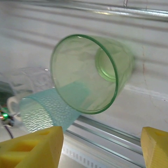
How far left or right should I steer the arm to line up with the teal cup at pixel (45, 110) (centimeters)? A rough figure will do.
8 centimeters left.

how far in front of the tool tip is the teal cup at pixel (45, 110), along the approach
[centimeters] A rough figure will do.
9 centimeters.

